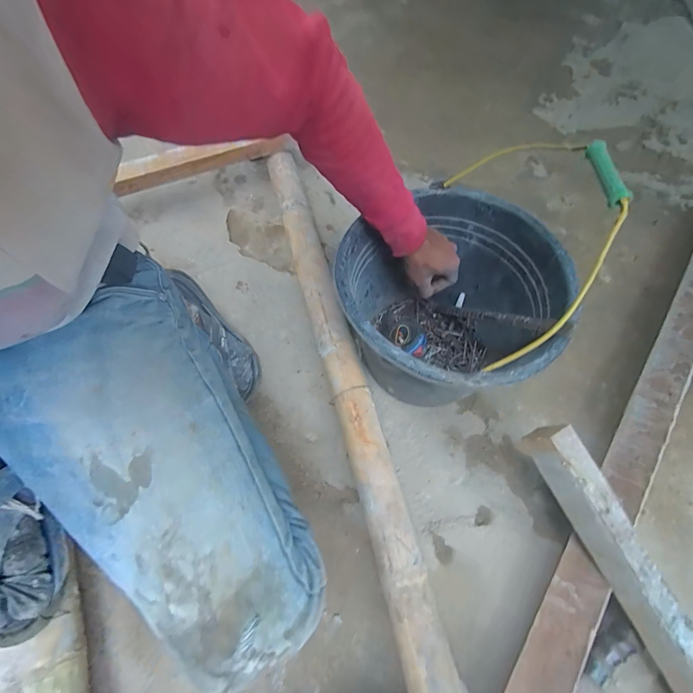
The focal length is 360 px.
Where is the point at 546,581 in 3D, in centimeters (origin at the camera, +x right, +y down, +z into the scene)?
(27.6, 32.5, 49.1)

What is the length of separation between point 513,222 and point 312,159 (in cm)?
29.4

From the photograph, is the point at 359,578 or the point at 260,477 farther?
the point at 359,578

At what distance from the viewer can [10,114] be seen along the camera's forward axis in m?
0.160

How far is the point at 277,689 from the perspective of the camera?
44.8 centimetres

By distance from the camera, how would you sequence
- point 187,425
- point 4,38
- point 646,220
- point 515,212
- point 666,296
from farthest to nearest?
point 646,220 → point 666,296 → point 515,212 → point 187,425 → point 4,38

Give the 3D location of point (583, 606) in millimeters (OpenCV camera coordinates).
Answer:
(289, 318, 434)

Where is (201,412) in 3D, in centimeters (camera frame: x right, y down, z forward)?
(-13.7, 6.2, 33.7)

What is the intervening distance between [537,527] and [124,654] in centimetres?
58.8

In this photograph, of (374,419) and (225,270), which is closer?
(374,419)

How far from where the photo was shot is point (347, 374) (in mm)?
581

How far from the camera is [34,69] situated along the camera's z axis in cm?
14.7

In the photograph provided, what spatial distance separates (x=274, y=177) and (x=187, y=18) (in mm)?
652

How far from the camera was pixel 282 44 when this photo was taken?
0.820 feet

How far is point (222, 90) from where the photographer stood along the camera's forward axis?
0.776 feet

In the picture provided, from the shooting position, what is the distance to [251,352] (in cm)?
63.7

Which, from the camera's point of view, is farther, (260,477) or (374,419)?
(374,419)

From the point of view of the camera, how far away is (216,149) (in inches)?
29.55

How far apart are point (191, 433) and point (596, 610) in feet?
1.675

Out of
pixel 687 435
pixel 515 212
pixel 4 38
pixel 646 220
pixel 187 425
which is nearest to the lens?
pixel 4 38

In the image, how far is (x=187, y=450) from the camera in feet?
1.020

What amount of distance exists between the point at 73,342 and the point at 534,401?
2.120ft

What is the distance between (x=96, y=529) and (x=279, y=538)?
0.485 feet
